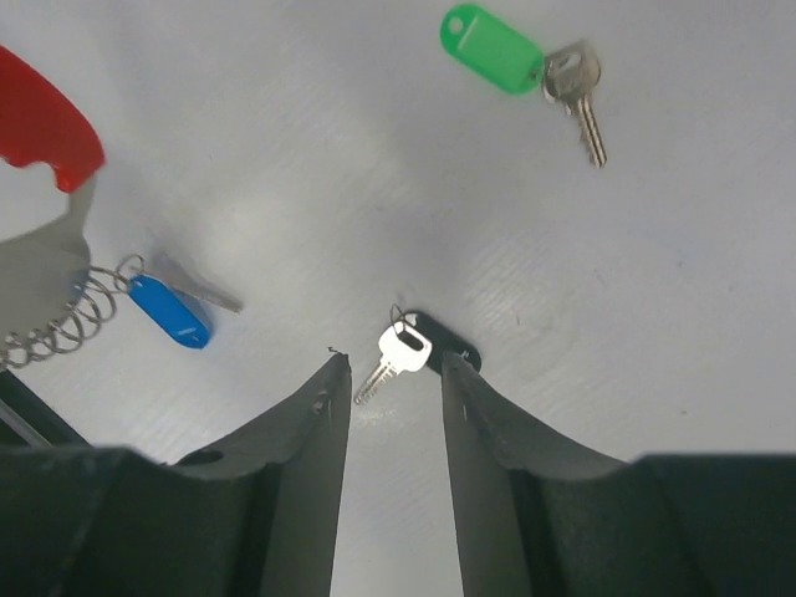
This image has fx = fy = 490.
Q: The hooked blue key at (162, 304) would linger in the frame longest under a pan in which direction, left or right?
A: left
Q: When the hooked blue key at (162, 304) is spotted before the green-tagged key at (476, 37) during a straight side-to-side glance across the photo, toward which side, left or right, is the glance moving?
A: right
